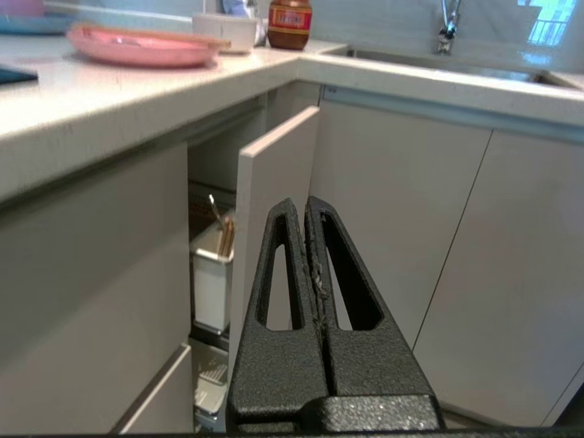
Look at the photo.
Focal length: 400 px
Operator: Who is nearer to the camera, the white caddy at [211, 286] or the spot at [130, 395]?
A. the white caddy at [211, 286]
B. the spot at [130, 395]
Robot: B
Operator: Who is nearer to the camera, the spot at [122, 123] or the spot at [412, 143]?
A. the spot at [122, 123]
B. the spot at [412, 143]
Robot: A
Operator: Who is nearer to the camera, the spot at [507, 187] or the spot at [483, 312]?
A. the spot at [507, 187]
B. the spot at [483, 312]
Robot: A
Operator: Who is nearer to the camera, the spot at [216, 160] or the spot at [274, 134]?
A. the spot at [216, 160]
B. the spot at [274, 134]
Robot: B
